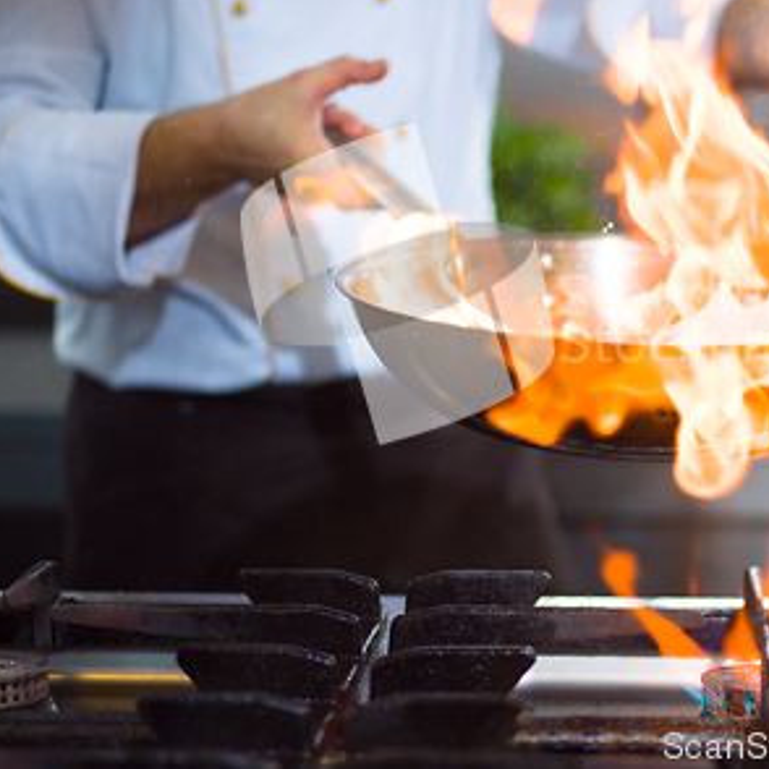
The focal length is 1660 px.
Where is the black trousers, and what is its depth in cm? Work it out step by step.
Position in the image: (286, 493)
Edge pixels: (66, 472), (553, 508)
Apparent size = √((553 - 66)² + (508 - 472)²) = 488 px
Physical size ≈ 31.1 cm
Depth = focal length · physical size / apparent size = 1660 · 31.1 / 488 = 105.8 cm
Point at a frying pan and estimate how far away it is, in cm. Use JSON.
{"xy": [545, 346], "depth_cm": 82.8}
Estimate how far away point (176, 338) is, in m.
1.04
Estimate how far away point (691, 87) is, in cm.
105.1
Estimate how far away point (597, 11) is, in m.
1.06
